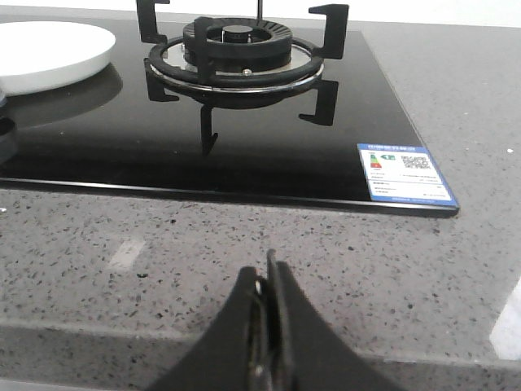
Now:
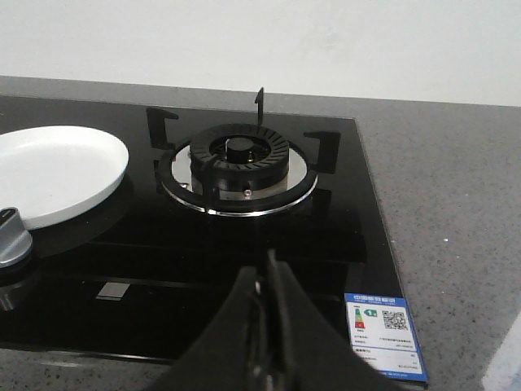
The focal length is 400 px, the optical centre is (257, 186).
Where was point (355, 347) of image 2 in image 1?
[372, 180]
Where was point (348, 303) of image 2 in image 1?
[362, 150]
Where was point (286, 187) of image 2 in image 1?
[290, 68]
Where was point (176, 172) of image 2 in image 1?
[168, 60]
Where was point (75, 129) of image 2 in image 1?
[59, 24]
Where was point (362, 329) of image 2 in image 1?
[379, 168]
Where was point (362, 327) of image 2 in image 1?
[379, 167]
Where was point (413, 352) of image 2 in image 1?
[439, 184]
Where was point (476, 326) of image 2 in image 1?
[507, 173]
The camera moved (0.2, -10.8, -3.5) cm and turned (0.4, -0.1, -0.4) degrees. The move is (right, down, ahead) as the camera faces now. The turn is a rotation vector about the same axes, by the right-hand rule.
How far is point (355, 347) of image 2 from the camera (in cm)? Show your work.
In image 1: (372, 180)
Lens distortion: small
Without the rotation = (372, 180) rotated by (-0.4, 0.1, 0.4) degrees = (373, 184)
Disparity in y = 184 - 347 = -163 px
Pixels from centre = 184 - 186 = -2 px
Depth = (focal length * move down - pixels from centre * move ahead) / disparity = (400 * (-10.8) - (-2) * (-3.5)) / (-163) = (-4320 - 7) / (-163) = -4327 / (-163) = 26.5 cm
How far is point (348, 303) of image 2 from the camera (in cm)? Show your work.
In image 1: (362, 150)
Lens distortion: small
Without the rotation = (362, 150) rotated by (-0.4, 0.1, 0.4) degrees = (363, 154)
Disparity in y = 154 - 303 = -149 px
Pixels from centre = 154 - 186 = -32 px
Depth = (focal length * move down - pixels from centre * move ahead) / disparity = (400 * (-10.8) - (-32) * (-3.5)) / (-149) = (-4320 - 112) / (-149) = -4432 / (-149) = 29.7 cm
